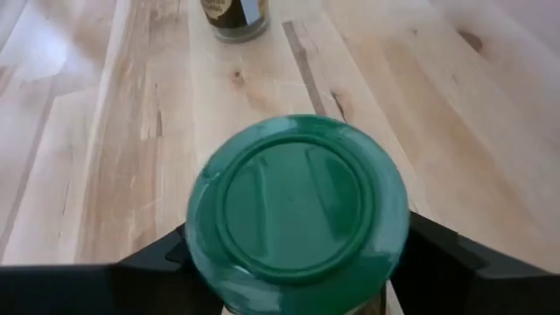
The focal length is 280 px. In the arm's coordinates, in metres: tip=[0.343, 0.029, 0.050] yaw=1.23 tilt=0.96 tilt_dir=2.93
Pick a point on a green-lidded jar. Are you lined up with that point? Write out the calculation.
Green-lidded jar: pixel (296, 226)
Going straight down, the gripper lands at: (309, 208)
Gap right in the image ~ -0.001 m
Gap up in the image ~ -0.022 m
Image right, in the arm's axes = (cos(yaw), sin(yaw)) = (cos(1.23), sin(1.23)) = (0.334, 0.942)
Image up, in the arm's axes = (-sin(yaw), cos(yaw)) = (-0.942, 0.334)
Move = gap right * image right + gap up * image up = -0.001 * (0.334, 0.942) + (-0.022) * (-0.942, 0.334) = (0.020, -0.008) m
New position = tip + move = (0.343, 0.029) + (0.020, -0.008) = (0.363, 0.021) m
Length of the move = sqrt(0.020**2 + (-0.008)**2) = 0.022 m
Lined up (within 0.02 m)? 0.022 >= 0.02, so no
